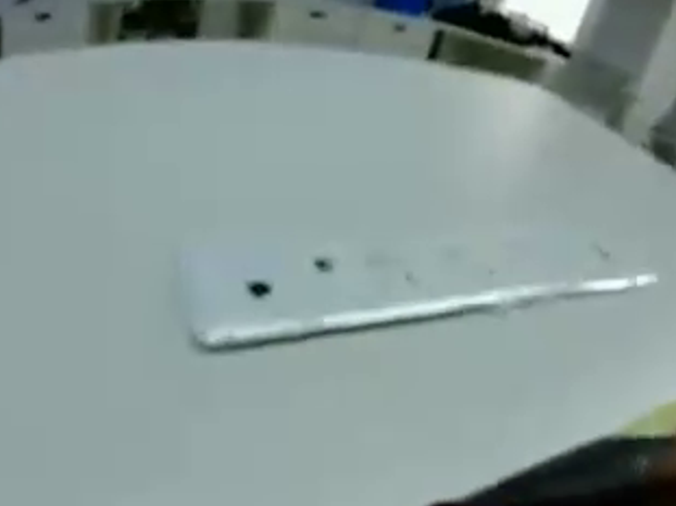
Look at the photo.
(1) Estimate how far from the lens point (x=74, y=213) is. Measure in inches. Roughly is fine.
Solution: 9 in
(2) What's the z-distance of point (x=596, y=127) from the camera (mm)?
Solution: 706 mm
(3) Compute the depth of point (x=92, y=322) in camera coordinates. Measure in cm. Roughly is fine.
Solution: 16 cm
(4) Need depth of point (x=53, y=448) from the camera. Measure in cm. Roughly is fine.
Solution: 12 cm
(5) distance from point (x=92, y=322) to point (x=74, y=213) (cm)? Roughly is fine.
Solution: 9 cm
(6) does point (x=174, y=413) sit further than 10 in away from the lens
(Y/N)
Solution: N
